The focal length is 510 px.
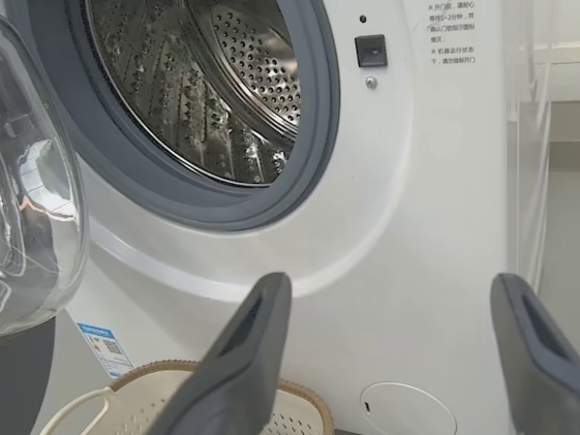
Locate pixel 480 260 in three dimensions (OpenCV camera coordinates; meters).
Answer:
(0.143, 0.033, 0.370)

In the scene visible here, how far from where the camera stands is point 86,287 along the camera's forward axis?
2.152 feet

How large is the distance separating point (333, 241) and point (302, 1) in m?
0.201

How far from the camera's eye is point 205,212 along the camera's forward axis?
514 millimetres

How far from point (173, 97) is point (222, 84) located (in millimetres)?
79

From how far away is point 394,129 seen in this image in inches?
14.25

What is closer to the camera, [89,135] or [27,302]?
[27,302]

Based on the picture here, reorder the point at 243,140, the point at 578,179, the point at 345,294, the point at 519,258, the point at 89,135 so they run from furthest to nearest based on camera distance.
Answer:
the point at 578,179, the point at 243,140, the point at 89,135, the point at 345,294, the point at 519,258

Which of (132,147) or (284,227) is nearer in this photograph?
(284,227)

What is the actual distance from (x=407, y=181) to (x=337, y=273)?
12.4 centimetres

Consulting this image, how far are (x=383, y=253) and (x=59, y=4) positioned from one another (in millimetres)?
375

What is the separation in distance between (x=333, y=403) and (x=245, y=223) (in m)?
0.232

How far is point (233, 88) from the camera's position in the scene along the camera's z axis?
26.60 inches

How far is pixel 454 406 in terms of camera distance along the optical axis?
1.570 ft

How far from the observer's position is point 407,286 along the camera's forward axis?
0.420 meters

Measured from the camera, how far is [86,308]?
68.7 cm

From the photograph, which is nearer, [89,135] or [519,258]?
[519,258]

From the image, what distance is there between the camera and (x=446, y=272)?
1.286 ft

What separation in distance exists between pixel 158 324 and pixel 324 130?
1.158 ft

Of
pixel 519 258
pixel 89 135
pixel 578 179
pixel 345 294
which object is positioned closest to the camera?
pixel 519 258

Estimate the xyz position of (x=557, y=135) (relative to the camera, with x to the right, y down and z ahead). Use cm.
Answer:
(53.0, -16.2, 94.3)

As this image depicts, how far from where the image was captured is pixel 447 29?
11.52 inches

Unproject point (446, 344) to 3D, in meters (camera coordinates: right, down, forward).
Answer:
(0.136, 0.112, 0.436)
